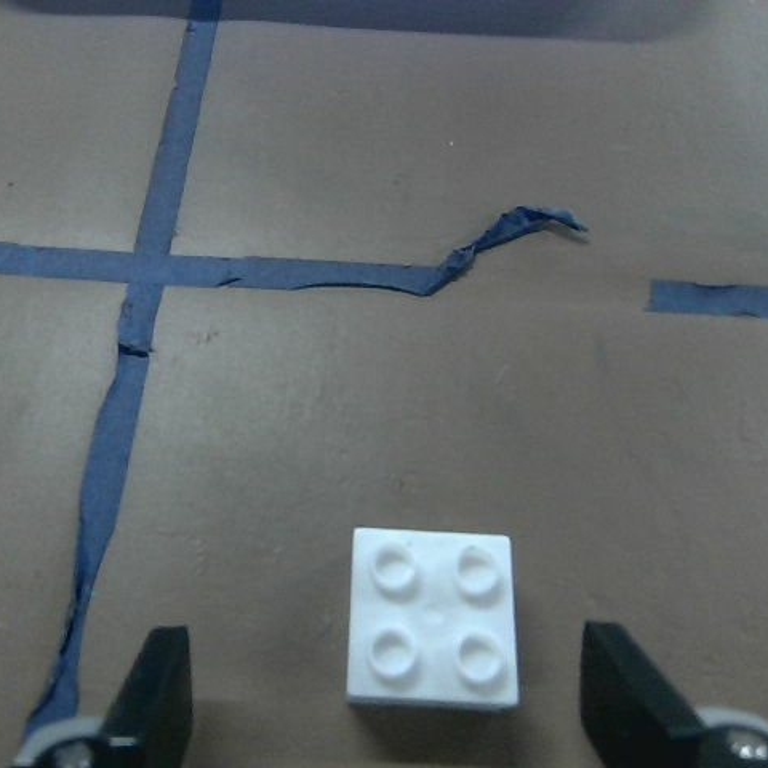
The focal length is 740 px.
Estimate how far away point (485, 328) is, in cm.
19.6
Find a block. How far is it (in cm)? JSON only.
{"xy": [432, 636], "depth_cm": 14.1}
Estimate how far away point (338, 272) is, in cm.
20.4
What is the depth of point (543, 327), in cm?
19.6
